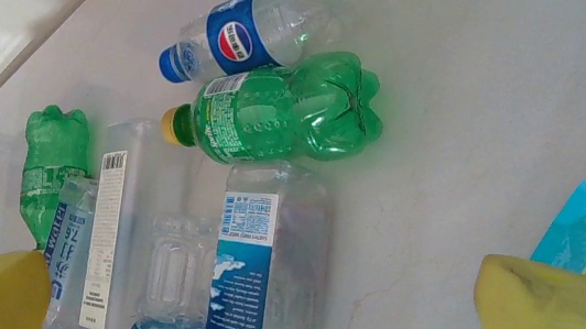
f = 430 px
The yellow cap located at <170, 127> on the left side of the tool? Yes or no? Answer: yes
Robot, how far forward along the gripper's pointing direction is the yellow cap located at <170, 127> from your fingertips? Answer: 21.1 centimeters
Is the blue snack packet located at <578, 237> to your left, gripper-wise? Yes or no? Answer: no
In the approach direction, what's the distance between the fingertips and the blue snack packet located at <578, 237>? Answer: 6.9 centimeters
